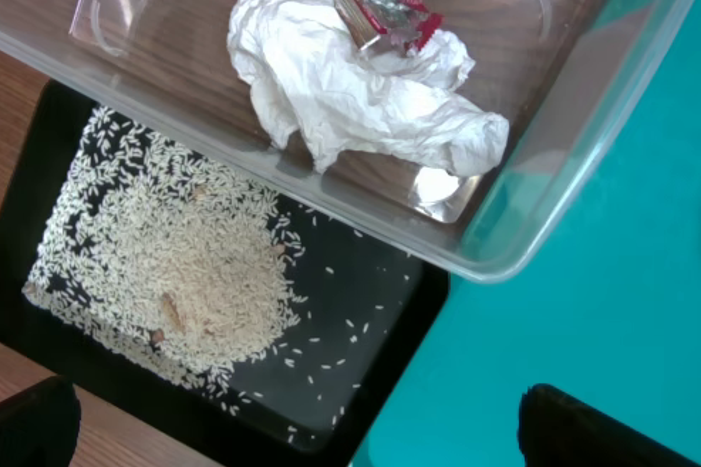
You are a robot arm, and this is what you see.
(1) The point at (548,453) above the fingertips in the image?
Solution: no
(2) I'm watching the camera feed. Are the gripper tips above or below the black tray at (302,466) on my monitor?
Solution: above
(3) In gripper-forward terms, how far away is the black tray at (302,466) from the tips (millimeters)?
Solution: 148 mm
